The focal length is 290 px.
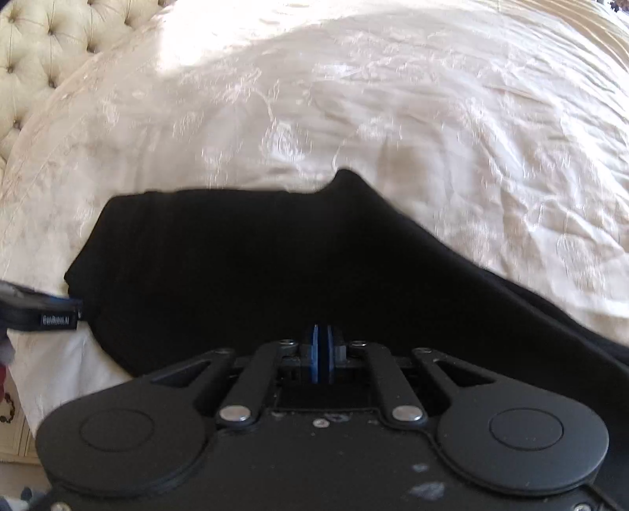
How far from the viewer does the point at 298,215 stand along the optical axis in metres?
0.18

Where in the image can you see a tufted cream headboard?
(35, 51)

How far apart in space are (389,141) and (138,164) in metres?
0.29

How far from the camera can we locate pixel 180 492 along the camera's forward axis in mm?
33

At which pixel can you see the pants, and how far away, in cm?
(256, 267), 17.9 cm

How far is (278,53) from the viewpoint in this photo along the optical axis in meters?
0.37

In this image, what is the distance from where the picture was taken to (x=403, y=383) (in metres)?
0.07

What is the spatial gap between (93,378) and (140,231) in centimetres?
13.4

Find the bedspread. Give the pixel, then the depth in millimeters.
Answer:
(393, 98), 261 millimeters

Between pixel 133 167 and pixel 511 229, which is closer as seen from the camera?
pixel 511 229

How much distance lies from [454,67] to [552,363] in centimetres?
34.0

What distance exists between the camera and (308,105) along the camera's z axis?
0.28 m

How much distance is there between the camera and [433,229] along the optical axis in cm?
19.7

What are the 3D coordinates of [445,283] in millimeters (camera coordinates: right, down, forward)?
(69, 14, 158)

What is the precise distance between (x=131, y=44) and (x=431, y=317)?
0.80m

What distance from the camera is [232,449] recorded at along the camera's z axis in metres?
0.04

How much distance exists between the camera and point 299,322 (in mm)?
165

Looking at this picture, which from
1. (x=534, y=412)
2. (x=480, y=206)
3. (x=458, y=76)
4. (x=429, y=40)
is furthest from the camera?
(x=429, y=40)

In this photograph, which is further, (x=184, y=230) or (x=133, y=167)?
(x=133, y=167)

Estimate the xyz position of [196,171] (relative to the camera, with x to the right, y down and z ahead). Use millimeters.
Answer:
(-125, -86, 264)
